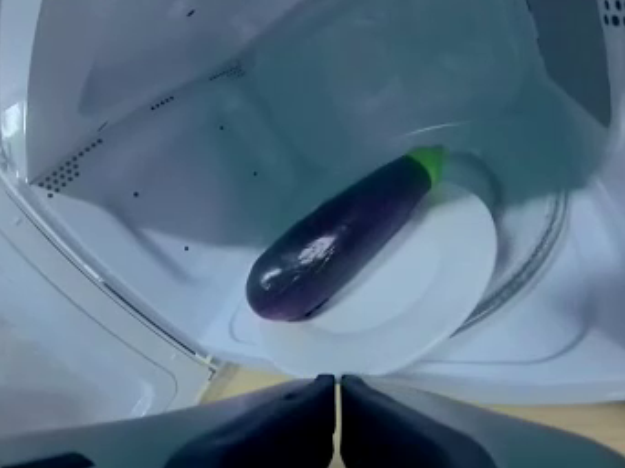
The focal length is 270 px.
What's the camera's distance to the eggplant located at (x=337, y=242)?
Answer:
152 millimeters
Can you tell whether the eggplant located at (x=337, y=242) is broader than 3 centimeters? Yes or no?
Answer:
Yes
